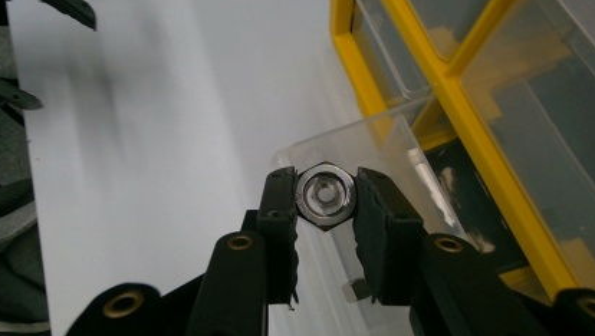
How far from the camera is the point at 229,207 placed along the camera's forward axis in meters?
0.272

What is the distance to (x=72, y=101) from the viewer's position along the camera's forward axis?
31.7 centimetres

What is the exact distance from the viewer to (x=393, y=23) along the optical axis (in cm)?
19.3

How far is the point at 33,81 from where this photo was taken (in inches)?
12.87

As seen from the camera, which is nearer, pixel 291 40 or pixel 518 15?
pixel 518 15

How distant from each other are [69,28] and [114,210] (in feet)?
0.747

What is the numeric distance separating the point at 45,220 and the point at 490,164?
0.349m

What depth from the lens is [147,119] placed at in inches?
12.00

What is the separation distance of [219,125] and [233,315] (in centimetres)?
26.3

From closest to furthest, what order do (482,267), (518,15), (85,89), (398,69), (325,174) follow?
(482,267) < (325,174) < (518,15) < (398,69) < (85,89)

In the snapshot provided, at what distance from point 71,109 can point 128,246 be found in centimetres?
15.9

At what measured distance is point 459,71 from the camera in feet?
0.518

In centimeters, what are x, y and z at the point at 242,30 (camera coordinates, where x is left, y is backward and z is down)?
(5.9, -33.1, -14.6)

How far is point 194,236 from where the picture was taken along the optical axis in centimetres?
26.6

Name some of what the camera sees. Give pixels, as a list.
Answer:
- nut (322, 194)

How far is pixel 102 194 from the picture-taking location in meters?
0.283

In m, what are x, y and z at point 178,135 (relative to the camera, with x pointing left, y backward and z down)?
(0.113, -0.297, -0.031)

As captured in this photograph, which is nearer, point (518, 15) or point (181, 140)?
point (518, 15)
